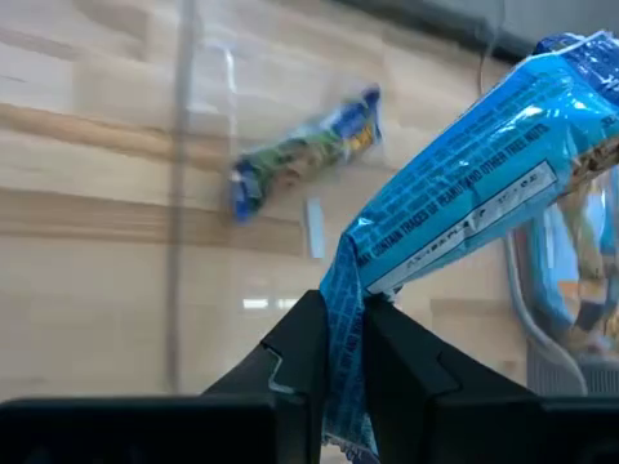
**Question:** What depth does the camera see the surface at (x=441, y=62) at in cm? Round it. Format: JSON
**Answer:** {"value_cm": 37}

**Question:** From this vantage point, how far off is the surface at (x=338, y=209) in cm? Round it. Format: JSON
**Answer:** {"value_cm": 28}

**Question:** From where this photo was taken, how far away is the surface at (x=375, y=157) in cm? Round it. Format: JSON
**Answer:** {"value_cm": 30}

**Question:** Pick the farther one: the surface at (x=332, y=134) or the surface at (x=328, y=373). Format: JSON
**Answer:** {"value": "surface at (x=332, y=134)"}

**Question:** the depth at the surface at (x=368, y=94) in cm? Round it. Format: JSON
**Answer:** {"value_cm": 28}

